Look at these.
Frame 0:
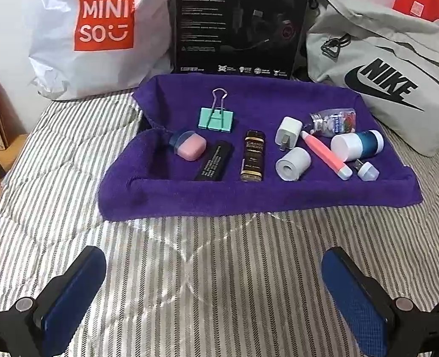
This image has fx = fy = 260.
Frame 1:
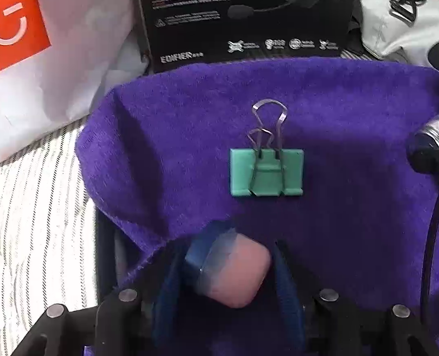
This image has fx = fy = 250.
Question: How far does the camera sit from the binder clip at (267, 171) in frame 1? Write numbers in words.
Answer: Fourteen centimetres.

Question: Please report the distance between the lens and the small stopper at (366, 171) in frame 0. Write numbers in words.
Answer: Twenty-eight centimetres.

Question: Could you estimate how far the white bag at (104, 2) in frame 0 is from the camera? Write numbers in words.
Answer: Twenty-five centimetres.

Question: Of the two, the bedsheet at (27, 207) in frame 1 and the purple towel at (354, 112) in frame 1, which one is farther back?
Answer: The purple towel.

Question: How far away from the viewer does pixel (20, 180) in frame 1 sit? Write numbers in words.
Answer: Seventeen centimetres.

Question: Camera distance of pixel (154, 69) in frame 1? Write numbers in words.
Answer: Twenty-two centimetres.

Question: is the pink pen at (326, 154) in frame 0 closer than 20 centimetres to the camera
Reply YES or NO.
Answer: NO.

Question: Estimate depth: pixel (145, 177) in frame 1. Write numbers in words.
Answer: Fifteen centimetres.

